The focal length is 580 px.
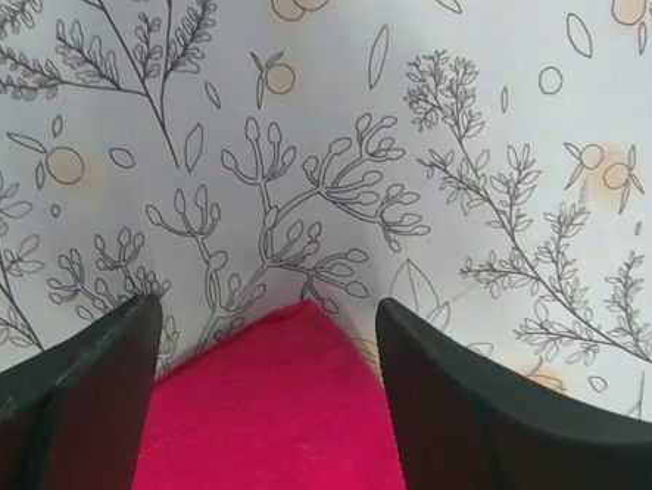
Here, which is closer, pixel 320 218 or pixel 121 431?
pixel 121 431

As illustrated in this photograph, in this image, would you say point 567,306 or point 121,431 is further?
point 567,306

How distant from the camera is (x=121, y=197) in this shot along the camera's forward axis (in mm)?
136

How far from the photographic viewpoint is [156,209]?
0.139m

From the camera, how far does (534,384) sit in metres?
0.093

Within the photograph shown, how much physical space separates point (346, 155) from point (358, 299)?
3.9 cm

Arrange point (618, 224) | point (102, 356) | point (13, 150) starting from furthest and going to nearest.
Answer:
point (618, 224), point (13, 150), point (102, 356)

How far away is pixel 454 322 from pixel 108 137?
0.102 meters

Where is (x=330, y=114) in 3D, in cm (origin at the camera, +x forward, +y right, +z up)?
(13.6, 0.1, 3.1)

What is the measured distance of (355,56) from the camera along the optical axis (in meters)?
0.132

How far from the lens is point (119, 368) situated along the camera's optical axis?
0.114m

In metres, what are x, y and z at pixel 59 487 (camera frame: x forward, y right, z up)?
(0.083, -0.040, -0.036)

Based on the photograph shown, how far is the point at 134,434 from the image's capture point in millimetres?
128

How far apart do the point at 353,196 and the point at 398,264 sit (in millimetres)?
22

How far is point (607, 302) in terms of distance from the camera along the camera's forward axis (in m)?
0.166

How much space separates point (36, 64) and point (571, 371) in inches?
6.44

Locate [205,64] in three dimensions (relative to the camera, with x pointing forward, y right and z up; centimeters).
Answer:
(12.8, -2.7, 4.1)

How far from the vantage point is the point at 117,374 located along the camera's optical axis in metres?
0.113

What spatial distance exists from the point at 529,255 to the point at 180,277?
0.300 ft

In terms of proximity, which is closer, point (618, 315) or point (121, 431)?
point (121, 431)

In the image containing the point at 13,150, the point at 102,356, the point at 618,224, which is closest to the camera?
the point at 102,356

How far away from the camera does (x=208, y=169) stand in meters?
0.137

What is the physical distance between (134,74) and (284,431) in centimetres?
10.6
